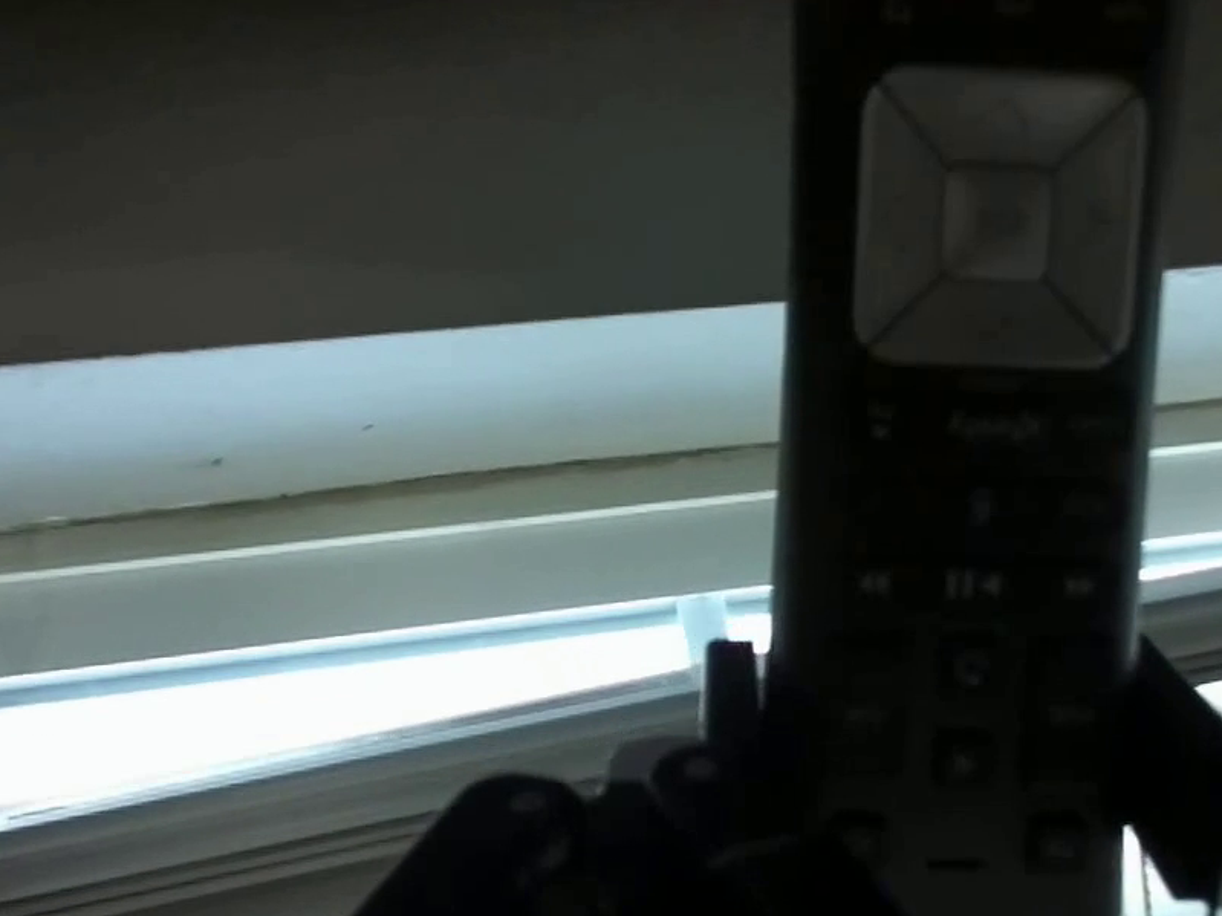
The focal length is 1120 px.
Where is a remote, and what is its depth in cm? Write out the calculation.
Position in the image: (982, 104)
Endpoints: (780, 461), (1144, 477)
Apparent span = √((1144 - 780)² + (477 - 461)²) = 364 px
Physical span ≈ 4.5 cm
Distance from the camera = focal length · physical span / apparent span = 1120 · 4.5 / 364 = 13.8 cm
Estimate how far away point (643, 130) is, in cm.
34.2
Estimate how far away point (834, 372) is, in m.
0.14
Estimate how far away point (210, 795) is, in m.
0.25
